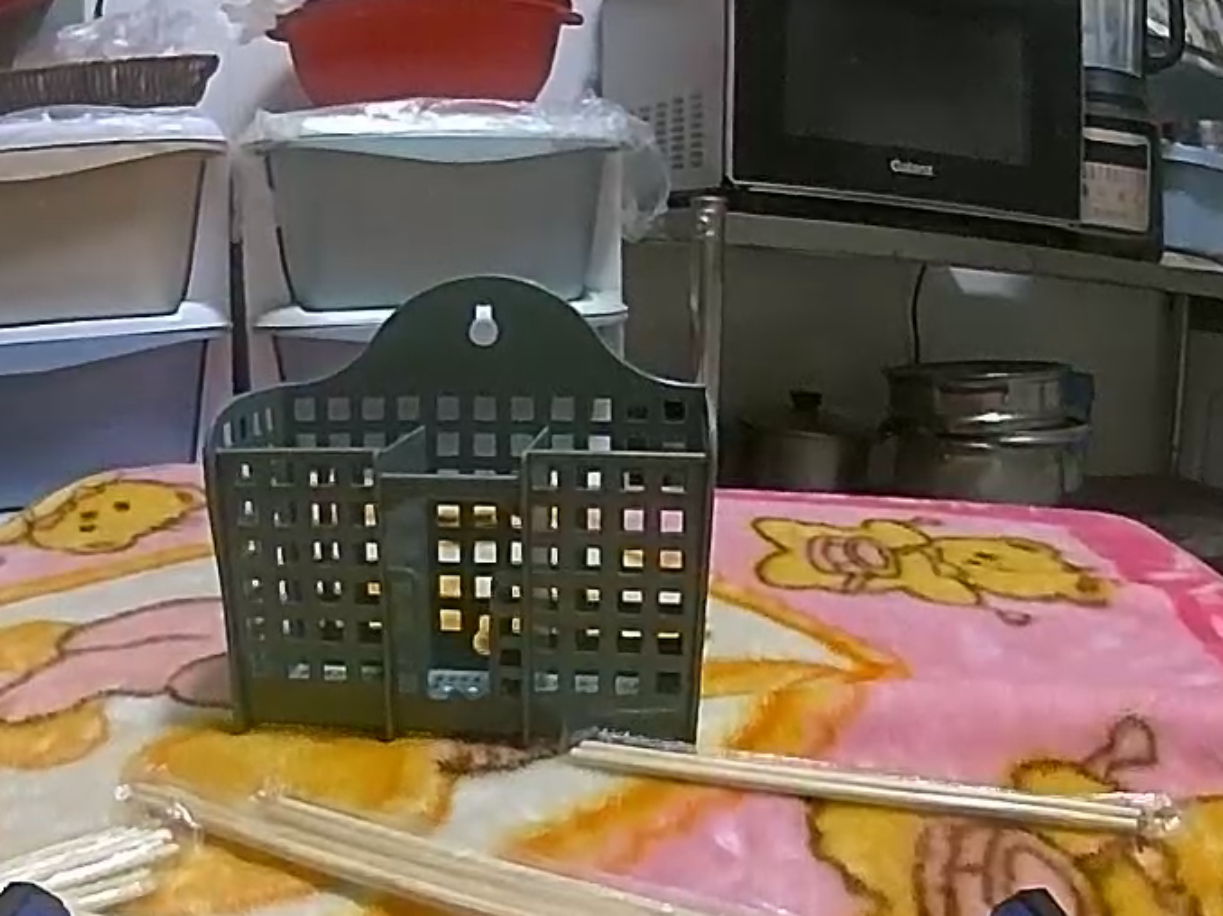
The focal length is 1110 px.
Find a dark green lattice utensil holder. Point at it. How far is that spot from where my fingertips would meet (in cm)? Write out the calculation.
Where the fingertips would meet: at (537, 899), depth ≈ 12.9 cm
Dark green lattice utensil holder: at (464, 563), depth ≈ 38.2 cm
Forward = object depth − fingertip depth = 38.2 − 12.9 = 25.3 cm
Right of the fingertips ≈ -2.3 cm
Down from the fingertips ≈ -4.7 cm
Straight-line distance = √(forward² + right² + down²) = √(25.3² + (-2.3)² + (-4.7)²) = 25.8 cm
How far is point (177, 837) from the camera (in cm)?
32.4
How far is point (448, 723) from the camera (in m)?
0.40
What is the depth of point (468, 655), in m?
0.40
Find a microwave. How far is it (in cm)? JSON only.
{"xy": [884, 76], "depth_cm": 95.6}
